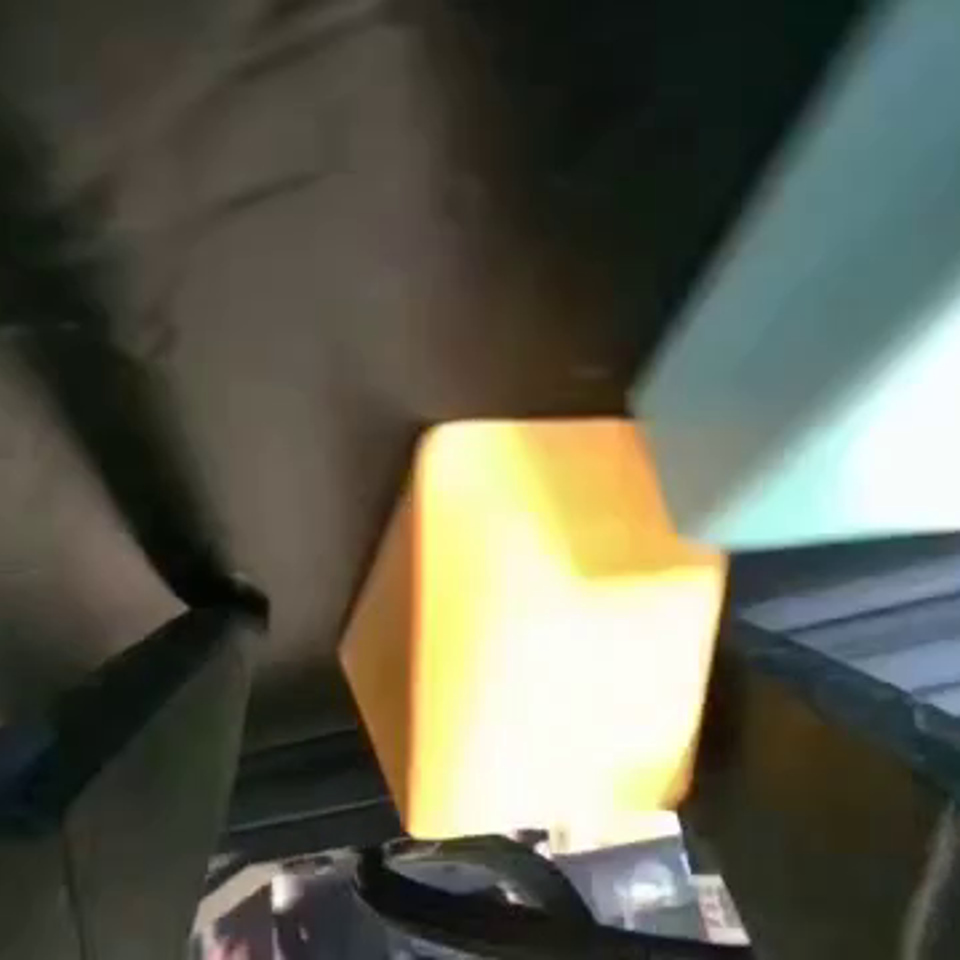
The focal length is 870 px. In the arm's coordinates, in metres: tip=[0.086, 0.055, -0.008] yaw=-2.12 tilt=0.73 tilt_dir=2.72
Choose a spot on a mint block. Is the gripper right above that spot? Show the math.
Mint block: pixel (945, 321)
Going straight down, the gripper lands at: (454, 599)
Gap right in the image ≈ 0.018 m
Gap up in the image ≈ 0.068 m
Image right, in the arm's axes = (cos(yaw), sin(yaw)) = (cos(-2.12), sin(-2.12)) = (-0.522, -0.853)
Image up, in the arm's axes = (-sin(yaw), cos(yaw)) = (0.853, -0.522)
Move = gap right × image right + gap up × image up = 0.018 × (-0.522, -0.853) + 0.068 × (0.853, -0.522) = (0.049, -0.051) m
Target = tip + move = (0.086, 0.055) + (0.049, -0.051) = (0.135, 0.004) m
Distance to move = √(0.049² + (-0.051)²) = 0.071 m
Lined up (within 0.02 m)? 0.071 ≥ 0.02, so no
